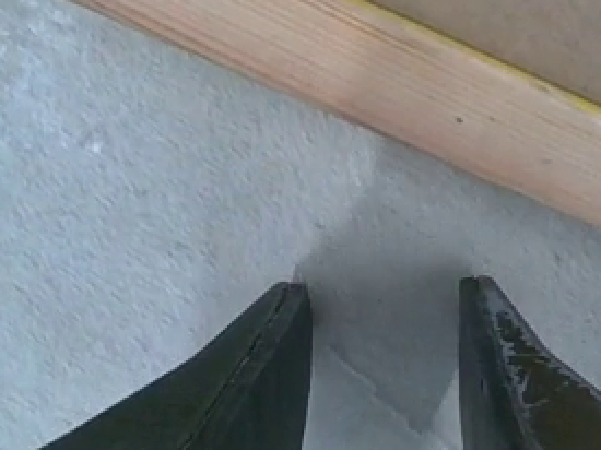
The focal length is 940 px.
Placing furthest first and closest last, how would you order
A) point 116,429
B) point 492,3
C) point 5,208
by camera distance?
1. point 5,208
2. point 492,3
3. point 116,429

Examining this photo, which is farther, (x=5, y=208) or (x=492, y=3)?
(x=5, y=208)

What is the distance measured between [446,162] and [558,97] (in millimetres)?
18

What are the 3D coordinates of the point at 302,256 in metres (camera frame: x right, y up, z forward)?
(0.001, -0.005, 0.151)

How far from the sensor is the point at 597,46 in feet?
0.422

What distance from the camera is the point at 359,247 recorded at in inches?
5.88

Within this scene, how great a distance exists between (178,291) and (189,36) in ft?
0.153

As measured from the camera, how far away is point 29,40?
144 mm

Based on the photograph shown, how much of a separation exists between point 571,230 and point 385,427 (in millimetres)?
45

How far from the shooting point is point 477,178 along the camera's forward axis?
0.470 feet

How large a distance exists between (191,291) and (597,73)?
72mm

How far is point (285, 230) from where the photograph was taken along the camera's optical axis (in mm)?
150

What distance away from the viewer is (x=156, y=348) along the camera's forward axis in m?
0.158

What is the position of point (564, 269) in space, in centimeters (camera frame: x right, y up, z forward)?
(4.2, -0.7, 14.7)

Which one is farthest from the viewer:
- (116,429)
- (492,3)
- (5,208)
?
(5,208)

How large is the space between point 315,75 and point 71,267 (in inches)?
2.14

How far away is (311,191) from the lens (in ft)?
0.483

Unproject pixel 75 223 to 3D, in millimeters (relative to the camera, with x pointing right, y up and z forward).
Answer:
(-34, 1, 153)

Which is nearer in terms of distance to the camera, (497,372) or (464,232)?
(497,372)

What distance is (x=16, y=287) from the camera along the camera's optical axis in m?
0.157

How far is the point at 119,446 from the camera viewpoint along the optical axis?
8.6 centimetres
